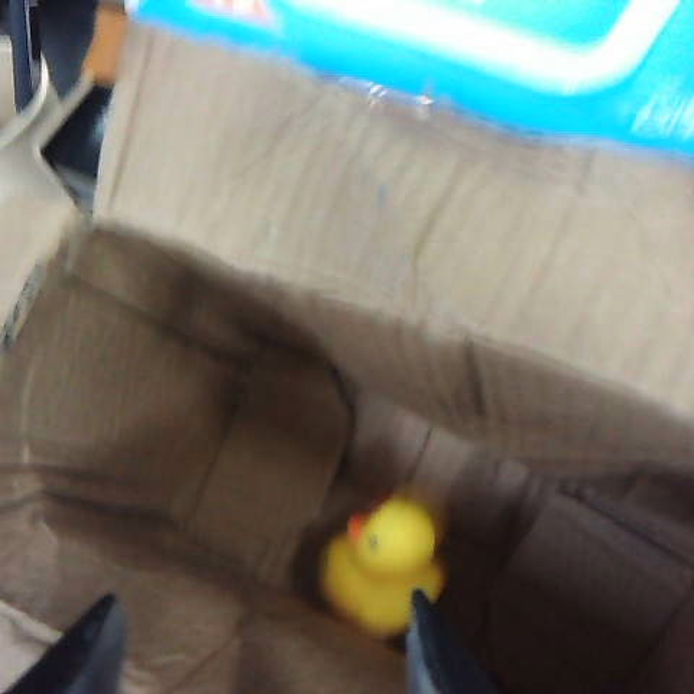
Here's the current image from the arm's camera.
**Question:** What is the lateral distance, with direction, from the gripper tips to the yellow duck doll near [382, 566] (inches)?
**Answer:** About 1.0 in to the right.

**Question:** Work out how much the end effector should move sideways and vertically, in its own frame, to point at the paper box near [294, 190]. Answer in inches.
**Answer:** Go 0.1 in to the left and 1.1 in up.

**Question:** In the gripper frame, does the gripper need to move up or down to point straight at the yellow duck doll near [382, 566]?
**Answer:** Shift down.

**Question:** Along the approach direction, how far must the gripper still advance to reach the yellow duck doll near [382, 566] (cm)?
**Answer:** I'd say 9.5 cm.

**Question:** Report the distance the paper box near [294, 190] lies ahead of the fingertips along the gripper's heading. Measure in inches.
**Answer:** 4.0 in along the approach axis.

